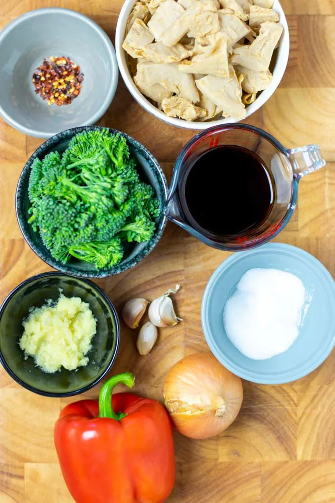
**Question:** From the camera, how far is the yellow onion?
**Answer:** In camera coordinates, the yellow onion has a depth of 73.6 centimeters.

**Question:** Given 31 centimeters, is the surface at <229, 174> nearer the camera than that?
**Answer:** nope

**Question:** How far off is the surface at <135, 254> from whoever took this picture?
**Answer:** The depth of the surface at <135, 254> is 70.1 centimeters.

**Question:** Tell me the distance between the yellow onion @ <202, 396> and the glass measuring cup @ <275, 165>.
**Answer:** The distance separating the yellow onion @ <202, 396> and the glass measuring cup @ <275, 165> is roughly 22.3 centimeters.

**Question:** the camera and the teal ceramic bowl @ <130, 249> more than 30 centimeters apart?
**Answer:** yep

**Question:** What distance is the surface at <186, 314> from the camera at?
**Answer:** The surface at <186, 314> sits 77.5 centimeters from the camera.

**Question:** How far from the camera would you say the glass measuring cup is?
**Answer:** From the lens, the glass measuring cup is about 70.5 centimeters away.

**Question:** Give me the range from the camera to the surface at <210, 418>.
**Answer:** The surface at <210, 418> sits 73.6 centimeters from the camera.

